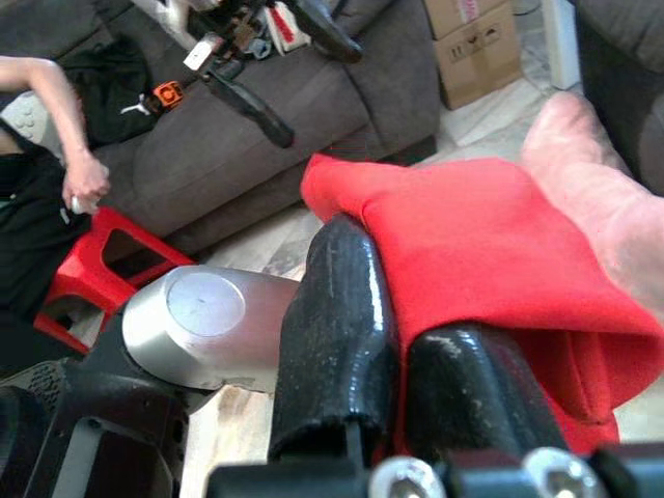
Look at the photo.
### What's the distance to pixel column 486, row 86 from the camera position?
~106.3 centimetres

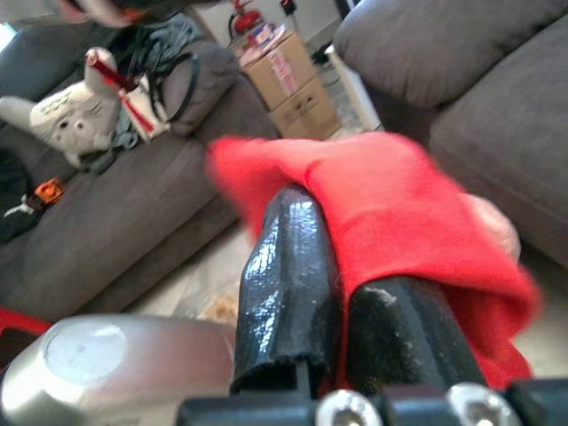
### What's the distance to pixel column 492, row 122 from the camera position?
~52.1 centimetres

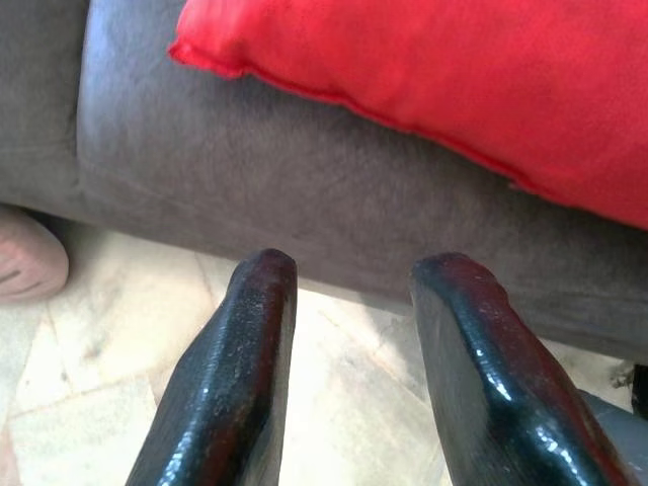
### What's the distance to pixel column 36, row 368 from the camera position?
~76.9 centimetres

